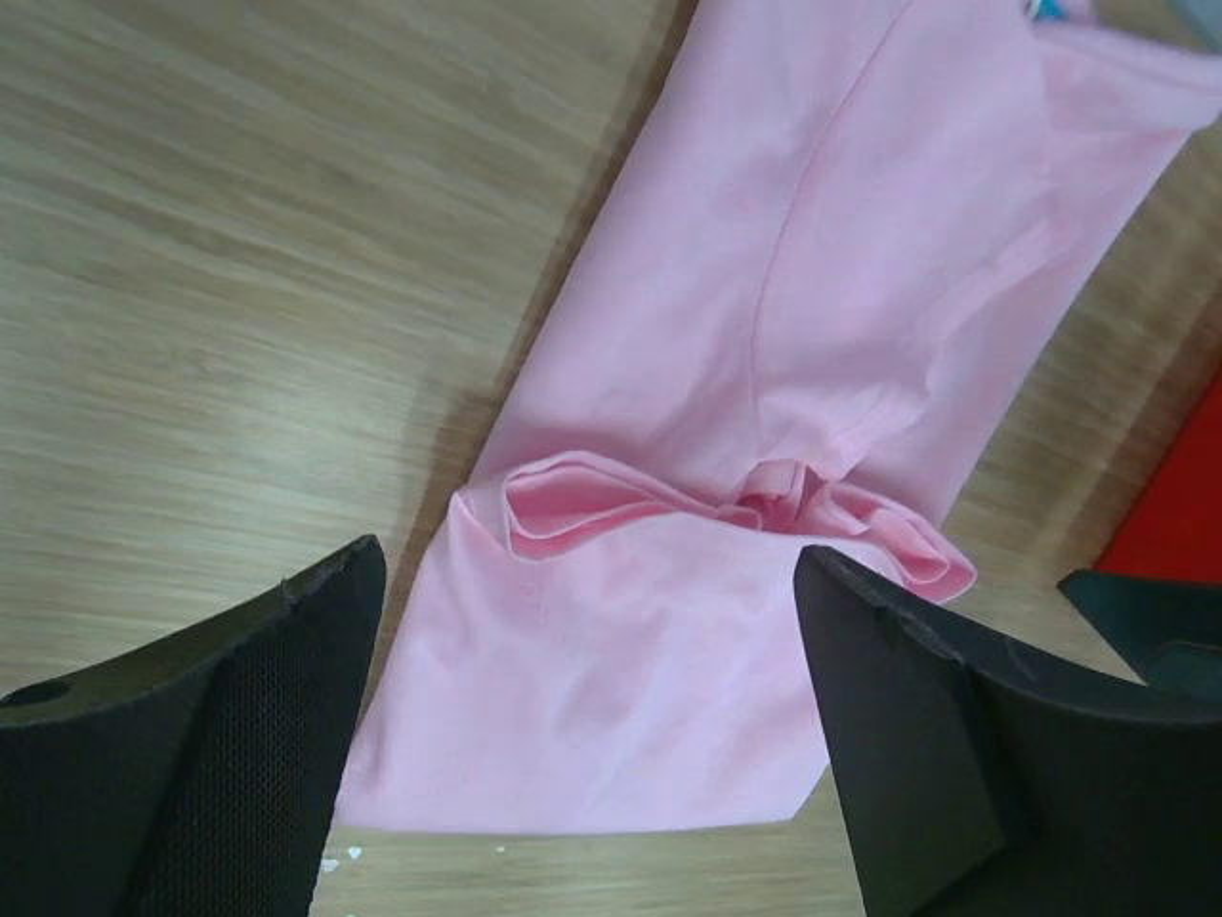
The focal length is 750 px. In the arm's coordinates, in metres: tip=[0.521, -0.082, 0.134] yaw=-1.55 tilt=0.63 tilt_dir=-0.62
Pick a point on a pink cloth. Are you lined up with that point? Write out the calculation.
Pink cloth: pixel (863, 209)
Going straight down, the gripper lands at: (461, 398)
Offset right in the image ≈ 0.149 m
Offset up in the image ≈ 0.056 m
Image right, in the arm's axes = (cos(yaw), sin(yaw)) = (cos(-1.55), sin(-1.55)) = (0.021, -1.000)
Image up, in the arm's axes = (-sin(yaw), cos(yaw)) = (1.000, 0.021)
Move = offset right * image right + offset up * image up = 0.149 * (0.021, -1.000) + 0.056 * (1.000, 0.021) = (0.059, -0.148) m
Goal = tip + move = (0.521, -0.082) + (0.059, -0.148) = (0.580, -0.230) m
Length of the move = sqrt(0.059^2 + (-0.148)^2) = 0.159 m
Lined up (within 0.02 m)? 0.159 >= 0.02, so no
